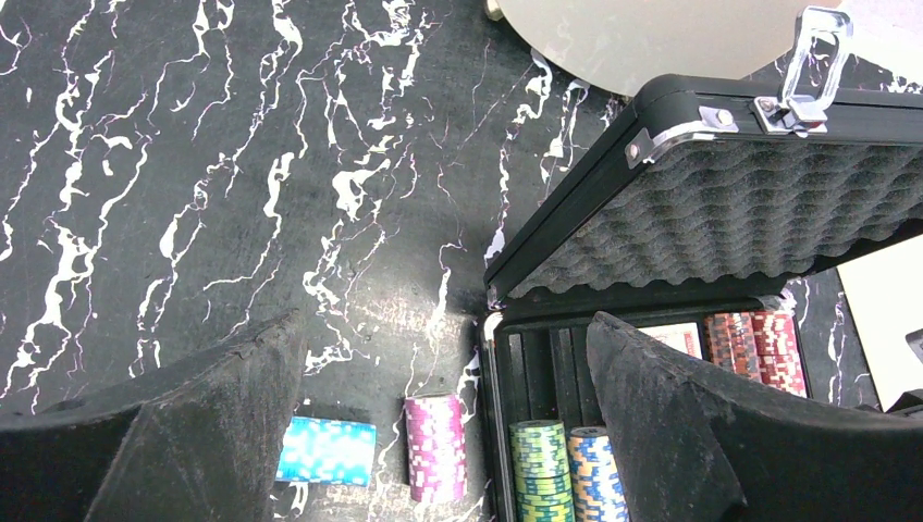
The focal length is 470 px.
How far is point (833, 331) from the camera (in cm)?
47.3
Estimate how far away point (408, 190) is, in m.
0.377
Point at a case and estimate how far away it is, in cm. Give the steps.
Location: (745, 182)
Edges: (483, 371), (877, 92)
Size in the image = √((877 - 483)² + (371 - 92)²) = 483 px
True size ≈ 25.9 cm
Distance from the camera = focal length · true size / size in the image = 470 · 25.9 / 483 = 25.2 cm
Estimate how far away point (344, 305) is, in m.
0.348
